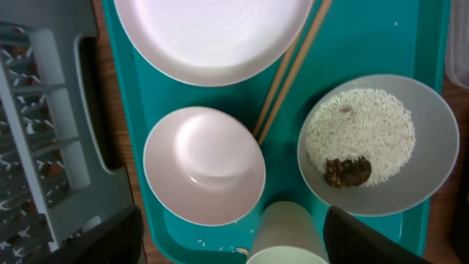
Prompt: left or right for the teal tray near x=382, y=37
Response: right

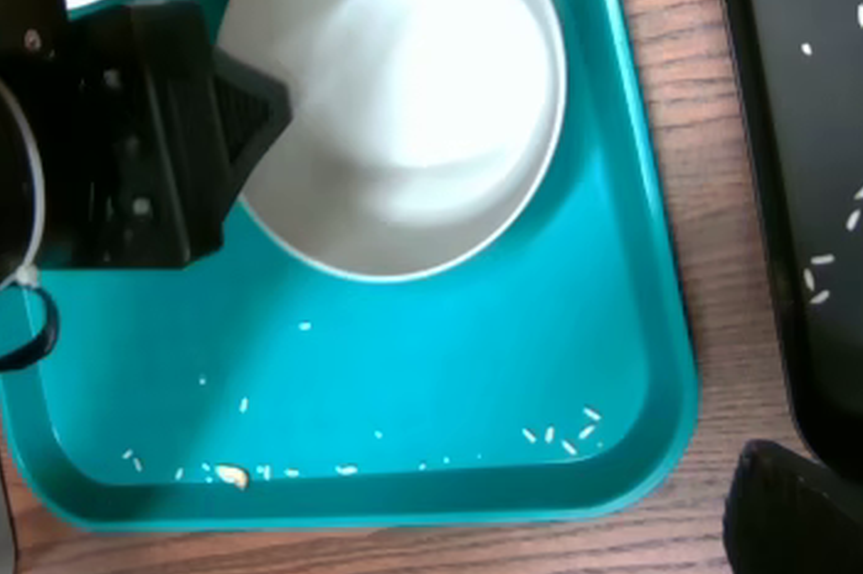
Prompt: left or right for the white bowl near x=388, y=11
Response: right

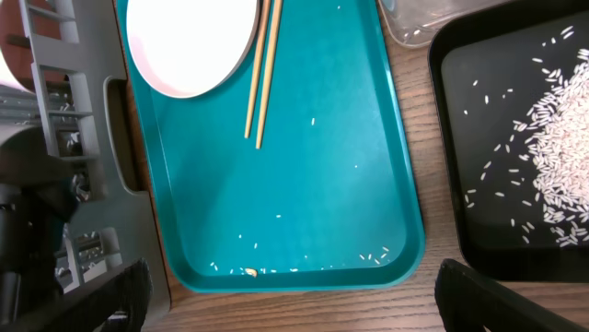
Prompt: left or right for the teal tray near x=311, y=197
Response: right

